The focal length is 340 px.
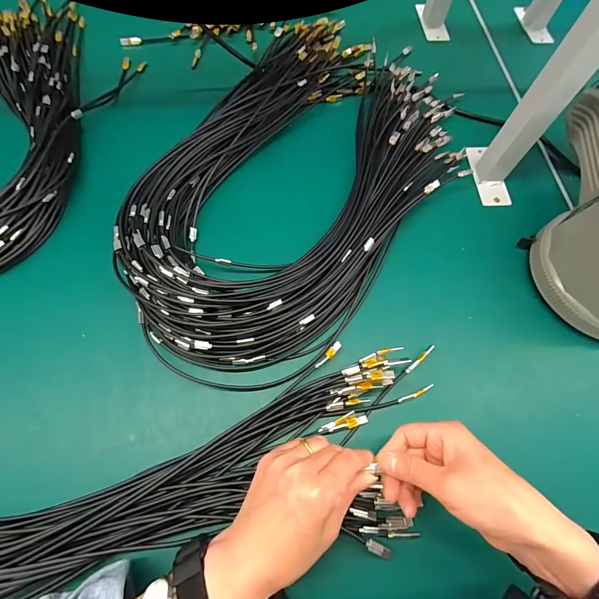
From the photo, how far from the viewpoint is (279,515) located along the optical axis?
232 millimetres

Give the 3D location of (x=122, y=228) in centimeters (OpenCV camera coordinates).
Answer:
(-19.2, -7.7, 37.2)

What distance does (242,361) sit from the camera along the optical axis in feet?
1.160

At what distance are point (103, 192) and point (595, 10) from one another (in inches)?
21.63

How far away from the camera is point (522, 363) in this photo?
0.369m

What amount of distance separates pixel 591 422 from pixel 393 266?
0.254 metres

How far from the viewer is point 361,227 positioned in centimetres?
39.3

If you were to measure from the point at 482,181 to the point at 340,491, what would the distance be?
0.426 metres

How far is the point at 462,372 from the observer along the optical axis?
367 mm

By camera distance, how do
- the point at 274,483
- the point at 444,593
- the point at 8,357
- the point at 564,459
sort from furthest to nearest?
the point at 8,357 > the point at 564,459 > the point at 444,593 > the point at 274,483

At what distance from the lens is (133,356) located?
367 mm

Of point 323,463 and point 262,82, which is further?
point 262,82

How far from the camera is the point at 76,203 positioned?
1.434 ft

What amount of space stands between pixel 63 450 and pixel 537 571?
1.318 feet

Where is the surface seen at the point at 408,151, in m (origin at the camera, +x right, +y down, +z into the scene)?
(0.142, -0.192, 0.444)

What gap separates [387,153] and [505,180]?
0.177m

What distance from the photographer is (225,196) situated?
1.445 feet

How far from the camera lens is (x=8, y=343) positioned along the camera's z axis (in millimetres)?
400

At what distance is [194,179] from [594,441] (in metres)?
0.520

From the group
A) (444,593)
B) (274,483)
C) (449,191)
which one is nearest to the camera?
(274,483)

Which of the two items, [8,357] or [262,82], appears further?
[262,82]

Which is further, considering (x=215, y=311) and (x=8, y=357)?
(x=8, y=357)

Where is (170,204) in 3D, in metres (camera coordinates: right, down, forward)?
(-0.150, -0.110, 0.397)
